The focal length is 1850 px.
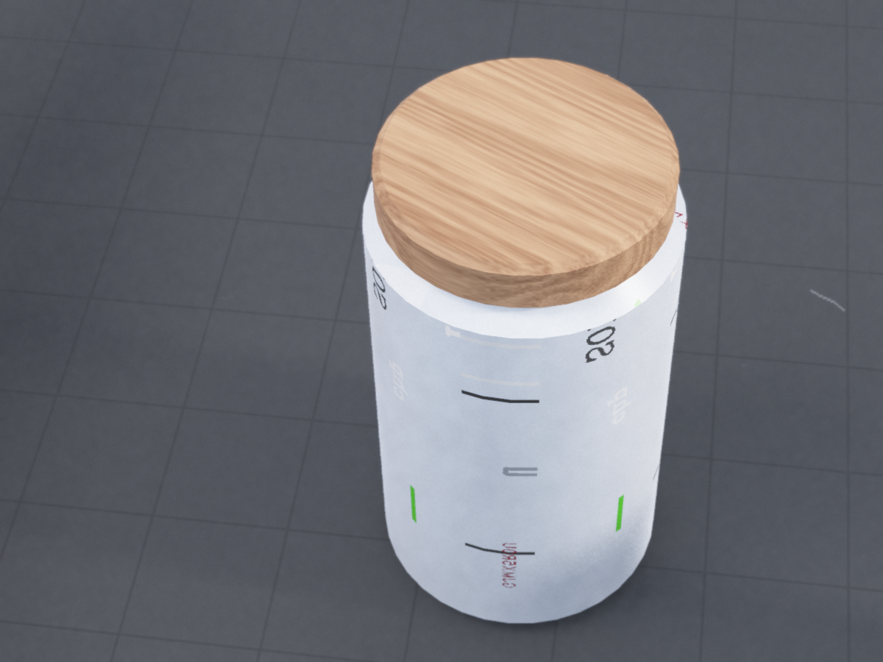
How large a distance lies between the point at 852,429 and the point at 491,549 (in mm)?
138

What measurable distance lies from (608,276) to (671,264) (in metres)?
0.024

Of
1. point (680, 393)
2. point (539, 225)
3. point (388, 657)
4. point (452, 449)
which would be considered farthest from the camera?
point (680, 393)

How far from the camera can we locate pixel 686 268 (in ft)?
2.003

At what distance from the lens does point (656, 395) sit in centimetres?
47.0

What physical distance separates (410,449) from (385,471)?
33mm

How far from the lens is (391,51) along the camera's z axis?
68.3cm

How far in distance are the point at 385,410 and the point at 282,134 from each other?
0.658ft

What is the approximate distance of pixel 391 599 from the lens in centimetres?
53.1

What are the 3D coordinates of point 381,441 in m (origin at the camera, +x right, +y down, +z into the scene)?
(-0.016, 0.030, 0.504)

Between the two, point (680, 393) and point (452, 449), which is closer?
point (452, 449)

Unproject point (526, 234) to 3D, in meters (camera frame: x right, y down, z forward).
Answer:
(0.019, -0.022, 0.417)

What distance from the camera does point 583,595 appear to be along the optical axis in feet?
1.686

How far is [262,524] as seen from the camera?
54.9 centimetres

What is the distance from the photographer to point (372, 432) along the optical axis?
570 millimetres

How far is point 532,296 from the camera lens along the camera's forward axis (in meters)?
0.417

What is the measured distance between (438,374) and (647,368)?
0.172 ft

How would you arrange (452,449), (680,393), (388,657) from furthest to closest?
1. (680,393)
2. (388,657)
3. (452,449)

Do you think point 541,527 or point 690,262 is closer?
point 541,527

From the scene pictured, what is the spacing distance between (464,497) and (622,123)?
0.348 feet

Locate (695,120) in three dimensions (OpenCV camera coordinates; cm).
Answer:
(9.0, -7.4, 65.5)

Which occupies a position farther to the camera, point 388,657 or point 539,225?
point 388,657

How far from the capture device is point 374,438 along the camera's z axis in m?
0.568
